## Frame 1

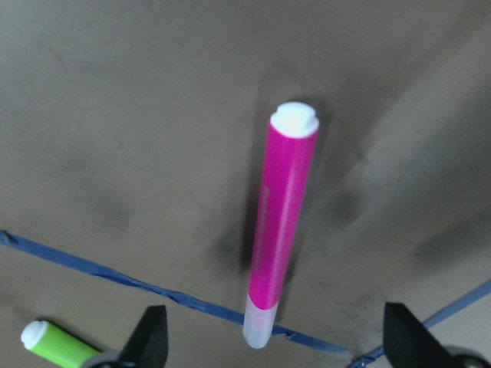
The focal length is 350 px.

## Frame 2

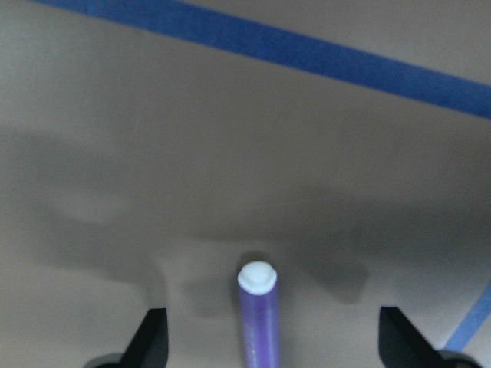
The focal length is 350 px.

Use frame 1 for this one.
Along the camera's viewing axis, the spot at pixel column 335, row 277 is 17 centimetres out.
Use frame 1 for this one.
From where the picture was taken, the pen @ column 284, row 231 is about 13 centimetres away.
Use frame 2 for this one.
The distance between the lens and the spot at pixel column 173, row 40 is 10 centimetres.
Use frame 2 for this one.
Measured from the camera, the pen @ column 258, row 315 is 15 centimetres away.
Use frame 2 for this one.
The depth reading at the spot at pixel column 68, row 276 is 14 centimetres.
